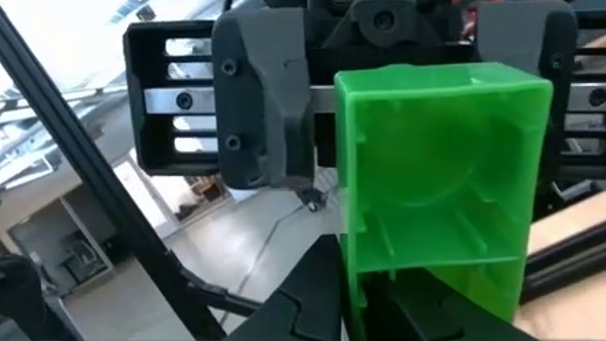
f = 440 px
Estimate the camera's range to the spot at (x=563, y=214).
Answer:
704 mm
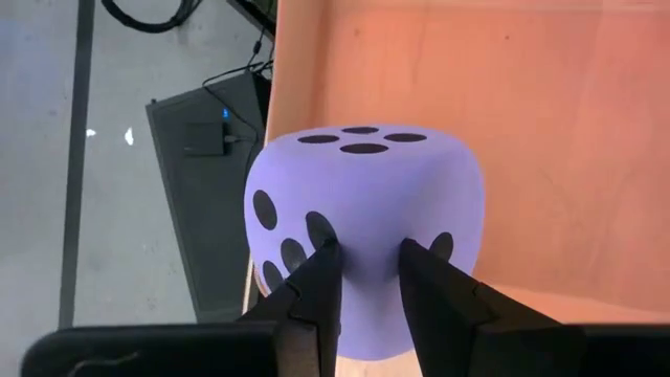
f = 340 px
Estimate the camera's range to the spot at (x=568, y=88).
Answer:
188 mm
